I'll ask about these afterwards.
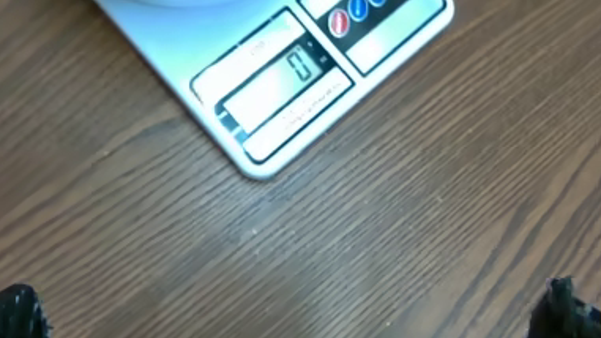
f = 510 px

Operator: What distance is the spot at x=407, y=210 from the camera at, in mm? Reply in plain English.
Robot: The distance from the camera to the spot at x=407, y=210 is 270 mm.
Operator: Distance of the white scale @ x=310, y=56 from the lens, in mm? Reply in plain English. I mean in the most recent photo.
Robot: The white scale @ x=310, y=56 sits 264 mm from the camera.
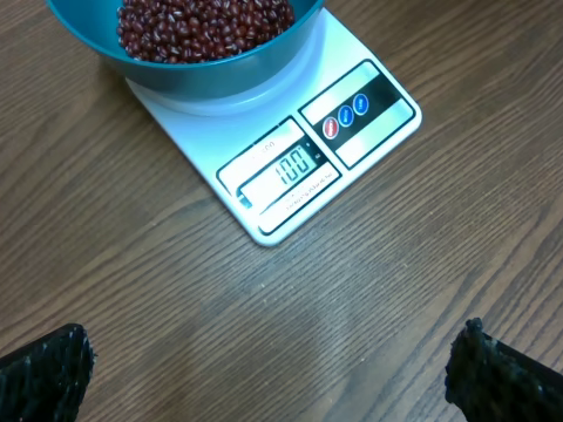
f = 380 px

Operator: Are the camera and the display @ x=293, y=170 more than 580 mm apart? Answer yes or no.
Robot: No.
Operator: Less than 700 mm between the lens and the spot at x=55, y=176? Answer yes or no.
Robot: Yes.
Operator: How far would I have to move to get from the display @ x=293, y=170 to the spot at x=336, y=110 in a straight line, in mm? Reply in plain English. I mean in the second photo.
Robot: Between the display @ x=293, y=170 and the spot at x=336, y=110, the distance is 53 mm.
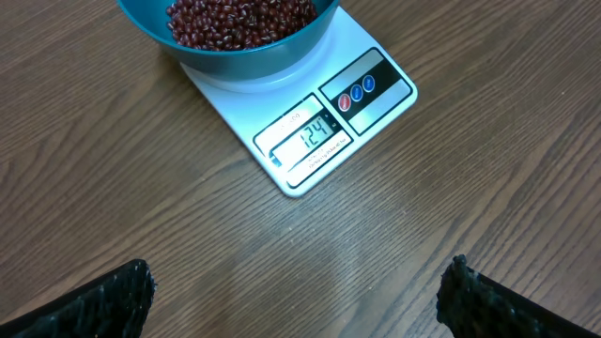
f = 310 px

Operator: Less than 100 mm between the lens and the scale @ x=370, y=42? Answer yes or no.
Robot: No.
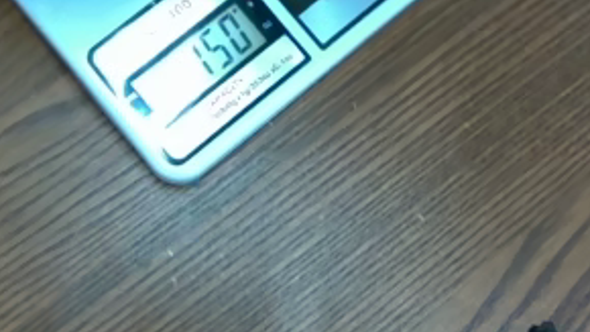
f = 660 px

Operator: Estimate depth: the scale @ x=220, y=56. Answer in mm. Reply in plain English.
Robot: From the lens, the scale @ x=220, y=56 is about 251 mm away.
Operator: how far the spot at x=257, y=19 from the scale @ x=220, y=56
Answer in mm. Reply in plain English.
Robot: Straight-line distance, the spot at x=257, y=19 to the scale @ x=220, y=56: 21 mm.
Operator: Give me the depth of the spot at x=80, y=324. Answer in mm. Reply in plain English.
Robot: Relative to the camera, the spot at x=80, y=324 sits at a depth of 241 mm.
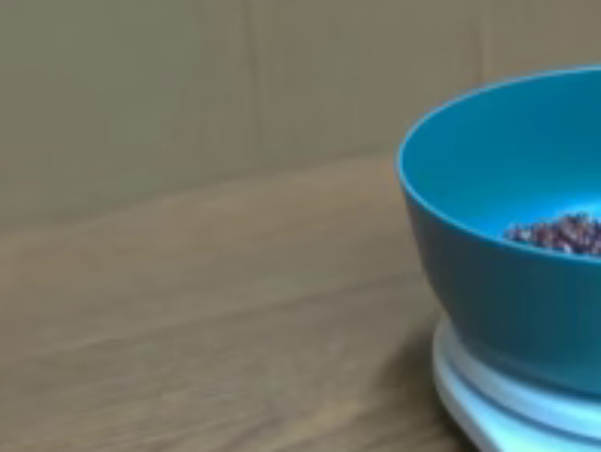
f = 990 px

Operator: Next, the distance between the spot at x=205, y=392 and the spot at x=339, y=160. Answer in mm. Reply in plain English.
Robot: The real-world distance between the spot at x=205, y=392 and the spot at x=339, y=160 is approximately 256 mm.
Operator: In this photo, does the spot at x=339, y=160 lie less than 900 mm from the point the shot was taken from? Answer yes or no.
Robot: Yes.
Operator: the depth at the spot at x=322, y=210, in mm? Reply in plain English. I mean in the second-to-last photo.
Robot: The camera sees the spot at x=322, y=210 at a depth of 262 mm.
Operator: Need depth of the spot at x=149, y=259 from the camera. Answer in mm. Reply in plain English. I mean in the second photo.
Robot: The picture puts the spot at x=149, y=259 at a depth of 261 mm.
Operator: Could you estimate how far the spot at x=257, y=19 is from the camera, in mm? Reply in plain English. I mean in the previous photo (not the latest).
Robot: The spot at x=257, y=19 appears at a camera distance of 255 mm.
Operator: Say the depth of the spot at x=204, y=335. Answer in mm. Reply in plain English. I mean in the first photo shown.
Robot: The z-distance from the camera to the spot at x=204, y=335 is 250 mm.
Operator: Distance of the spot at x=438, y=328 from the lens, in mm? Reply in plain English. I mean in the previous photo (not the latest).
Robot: In camera coordinates, the spot at x=438, y=328 has a depth of 260 mm.
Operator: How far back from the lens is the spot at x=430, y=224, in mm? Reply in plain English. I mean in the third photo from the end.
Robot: The spot at x=430, y=224 is at a depth of 257 mm.
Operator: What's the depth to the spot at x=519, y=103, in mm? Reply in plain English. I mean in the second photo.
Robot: The camera sees the spot at x=519, y=103 at a depth of 292 mm.
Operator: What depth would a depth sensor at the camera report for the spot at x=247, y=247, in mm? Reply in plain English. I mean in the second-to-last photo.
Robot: The spot at x=247, y=247 has a depth from the camera of 255 mm.
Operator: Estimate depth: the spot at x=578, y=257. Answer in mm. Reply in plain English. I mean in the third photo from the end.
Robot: The distance from the camera to the spot at x=578, y=257 is 250 mm.
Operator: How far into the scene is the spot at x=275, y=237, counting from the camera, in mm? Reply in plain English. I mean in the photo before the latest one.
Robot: From the lens, the spot at x=275, y=237 is about 258 mm away.
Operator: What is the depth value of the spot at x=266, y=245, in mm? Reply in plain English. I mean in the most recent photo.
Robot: Seen from the camera, the spot at x=266, y=245 lies at a depth of 547 mm.
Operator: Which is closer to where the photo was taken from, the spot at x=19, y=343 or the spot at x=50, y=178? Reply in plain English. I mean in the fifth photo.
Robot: Depth-wise, of the spot at x=19, y=343 and the spot at x=50, y=178, the nearer is the spot at x=19, y=343.
